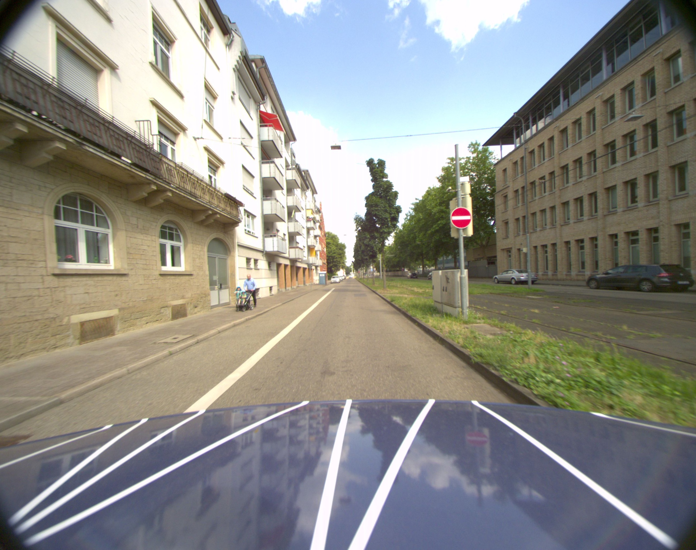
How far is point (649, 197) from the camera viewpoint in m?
16.1

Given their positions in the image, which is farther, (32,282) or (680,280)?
(680,280)

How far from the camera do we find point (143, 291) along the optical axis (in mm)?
7778

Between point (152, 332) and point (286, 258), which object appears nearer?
point (152, 332)

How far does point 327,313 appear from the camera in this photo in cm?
1099

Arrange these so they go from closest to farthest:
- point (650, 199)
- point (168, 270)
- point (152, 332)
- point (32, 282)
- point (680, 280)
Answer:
1. point (32, 282)
2. point (152, 332)
3. point (168, 270)
4. point (680, 280)
5. point (650, 199)

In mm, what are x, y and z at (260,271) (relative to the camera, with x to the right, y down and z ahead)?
(-6468, -437, 17719)

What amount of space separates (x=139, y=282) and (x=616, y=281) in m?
22.3

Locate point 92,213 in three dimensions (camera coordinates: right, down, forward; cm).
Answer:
(-706, -177, 671)

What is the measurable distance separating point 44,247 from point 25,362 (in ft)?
7.85

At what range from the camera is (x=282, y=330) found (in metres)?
7.76

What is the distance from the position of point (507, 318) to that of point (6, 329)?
39.4ft

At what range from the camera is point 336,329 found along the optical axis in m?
7.43

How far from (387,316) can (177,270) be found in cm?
869

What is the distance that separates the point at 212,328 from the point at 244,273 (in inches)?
286

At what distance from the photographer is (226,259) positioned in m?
13.4

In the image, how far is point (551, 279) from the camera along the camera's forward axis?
23.8 meters

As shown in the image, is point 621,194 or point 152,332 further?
point 621,194

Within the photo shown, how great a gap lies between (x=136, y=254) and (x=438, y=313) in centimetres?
995

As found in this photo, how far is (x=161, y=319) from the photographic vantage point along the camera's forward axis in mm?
8458

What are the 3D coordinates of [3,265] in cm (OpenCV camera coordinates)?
(-664, -24, 470)

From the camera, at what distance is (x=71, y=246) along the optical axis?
649 centimetres

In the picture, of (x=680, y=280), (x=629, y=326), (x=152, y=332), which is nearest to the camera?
(x=629, y=326)
